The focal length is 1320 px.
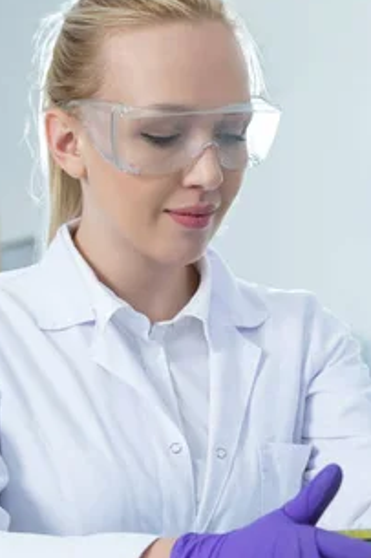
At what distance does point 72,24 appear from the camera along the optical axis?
195 centimetres

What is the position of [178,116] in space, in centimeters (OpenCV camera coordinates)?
(-1, -20, 167)

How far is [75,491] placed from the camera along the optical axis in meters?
1.67

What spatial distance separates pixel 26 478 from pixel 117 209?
38 cm

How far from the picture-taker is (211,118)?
1679 millimetres

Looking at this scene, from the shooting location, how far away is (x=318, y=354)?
2.01m

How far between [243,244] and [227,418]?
8.71ft

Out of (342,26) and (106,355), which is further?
(342,26)

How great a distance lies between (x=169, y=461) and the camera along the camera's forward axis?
5.63 ft

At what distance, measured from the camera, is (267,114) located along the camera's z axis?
5.78 feet

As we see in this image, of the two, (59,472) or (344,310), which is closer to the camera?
(59,472)

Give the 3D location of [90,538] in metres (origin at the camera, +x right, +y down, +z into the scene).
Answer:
(-0.10, 0.26, 1.34)

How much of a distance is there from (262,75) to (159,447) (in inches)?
25.2

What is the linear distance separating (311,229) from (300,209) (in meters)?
0.08

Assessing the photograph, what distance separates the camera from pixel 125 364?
1.78 meters

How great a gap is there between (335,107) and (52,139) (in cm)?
235

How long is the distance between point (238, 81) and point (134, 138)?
17 cm

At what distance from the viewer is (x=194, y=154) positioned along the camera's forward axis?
1689 millimetres

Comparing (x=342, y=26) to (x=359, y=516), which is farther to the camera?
(x=342, y=26)

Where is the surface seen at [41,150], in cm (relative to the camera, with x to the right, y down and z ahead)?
(-22, -20, 207)

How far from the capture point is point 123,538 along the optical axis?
1312 millimetres
